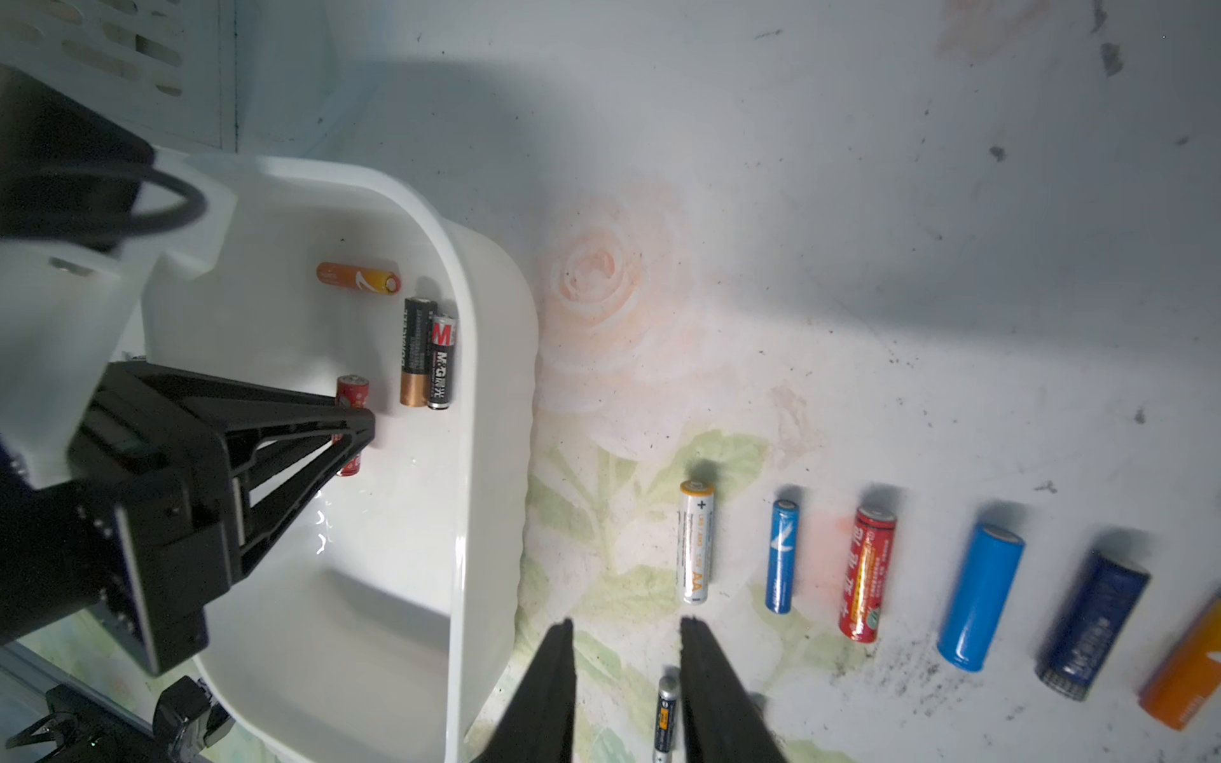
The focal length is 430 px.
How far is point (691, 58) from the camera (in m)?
0.161
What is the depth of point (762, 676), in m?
0.192
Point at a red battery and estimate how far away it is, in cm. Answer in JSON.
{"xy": [875, 520], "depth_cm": 15.7}
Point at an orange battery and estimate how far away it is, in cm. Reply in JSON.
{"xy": [350, 276], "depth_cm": 21.2}
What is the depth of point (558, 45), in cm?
17.5
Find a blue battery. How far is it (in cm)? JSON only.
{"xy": [989, 568], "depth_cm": 14.8}
